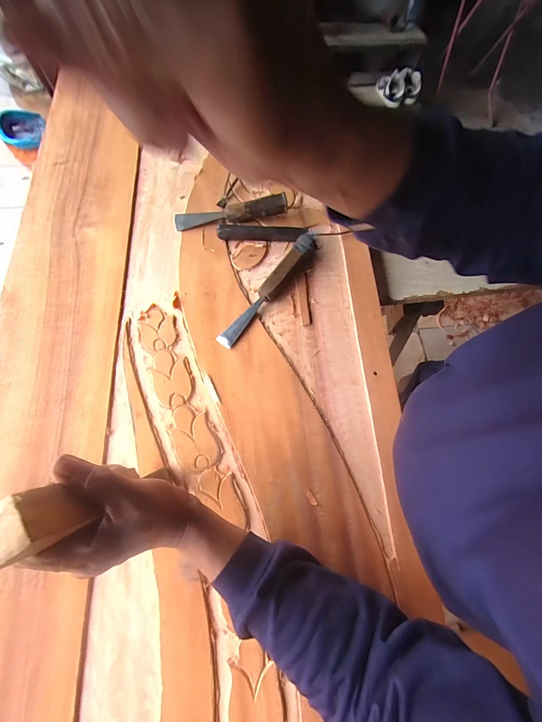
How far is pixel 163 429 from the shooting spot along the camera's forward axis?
41.0cm

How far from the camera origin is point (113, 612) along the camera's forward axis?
341mm

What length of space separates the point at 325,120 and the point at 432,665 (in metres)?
0.369

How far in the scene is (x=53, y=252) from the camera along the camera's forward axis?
0.486 meters

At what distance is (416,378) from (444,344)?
3.680 ft

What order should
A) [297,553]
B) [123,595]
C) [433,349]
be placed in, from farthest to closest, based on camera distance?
[433,349]
[123,595]
[297,553]

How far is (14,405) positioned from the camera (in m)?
0.405

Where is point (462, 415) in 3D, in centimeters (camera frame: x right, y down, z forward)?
(18.5, 5.3, 29.0)

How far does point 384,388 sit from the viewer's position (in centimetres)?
43.6

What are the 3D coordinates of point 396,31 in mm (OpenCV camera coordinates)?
(605, -1593, 1447)

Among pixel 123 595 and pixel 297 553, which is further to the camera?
pixel 123 595

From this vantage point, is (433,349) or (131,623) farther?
(433,349)

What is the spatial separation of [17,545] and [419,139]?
0.341 metres

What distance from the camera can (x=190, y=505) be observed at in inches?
11.27

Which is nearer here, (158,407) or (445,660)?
(445,660)

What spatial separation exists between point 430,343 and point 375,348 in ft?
3.930

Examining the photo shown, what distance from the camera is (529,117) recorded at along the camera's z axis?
1.872 meters

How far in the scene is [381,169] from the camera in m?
0.177

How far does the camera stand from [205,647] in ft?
1.089

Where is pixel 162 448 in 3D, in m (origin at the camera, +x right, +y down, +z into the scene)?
(-0.145, 0.117, 0.402)

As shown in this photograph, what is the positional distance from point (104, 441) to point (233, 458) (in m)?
0.175

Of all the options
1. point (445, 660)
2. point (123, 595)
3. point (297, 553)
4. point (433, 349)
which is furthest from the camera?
point (433, 349)

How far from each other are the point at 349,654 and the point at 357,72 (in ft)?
7.029
